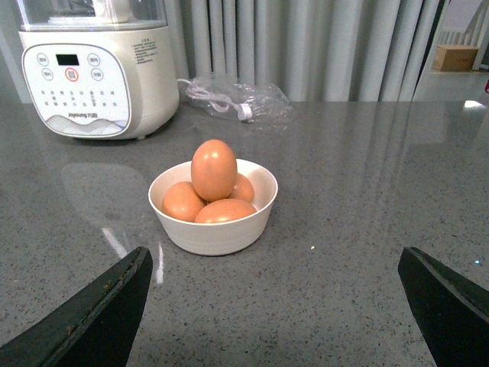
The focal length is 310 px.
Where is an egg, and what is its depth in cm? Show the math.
Pixel: (215, 166)
Opposite edges: (213, 139), (213, 200)
Apparent size = 200 - 139 = 61 px
Actual size ≈ 5.4 cm
Depth = focal length * actual size / apparent size = 310 * 5.4 / 61 = 27.4 cm
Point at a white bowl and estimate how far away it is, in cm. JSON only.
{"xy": [218, 238], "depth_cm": 24.6}
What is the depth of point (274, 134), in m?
0.528
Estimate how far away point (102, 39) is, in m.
0.397
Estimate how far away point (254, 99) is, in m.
0.568
